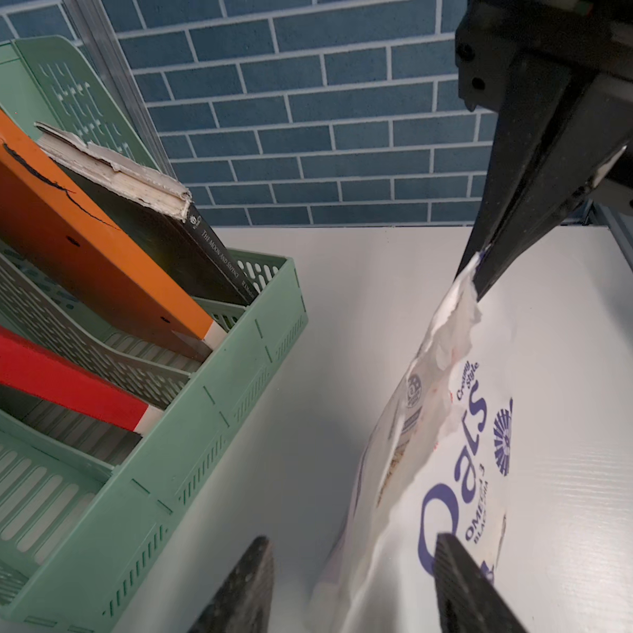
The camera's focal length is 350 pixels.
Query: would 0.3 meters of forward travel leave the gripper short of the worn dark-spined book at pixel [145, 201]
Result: no
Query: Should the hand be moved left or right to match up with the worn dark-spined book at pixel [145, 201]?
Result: left
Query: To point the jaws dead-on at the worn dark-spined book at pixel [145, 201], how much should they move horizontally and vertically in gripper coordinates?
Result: 0.142 meters left and 0.057 meters up
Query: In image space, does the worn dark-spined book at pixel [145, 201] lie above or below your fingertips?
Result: above
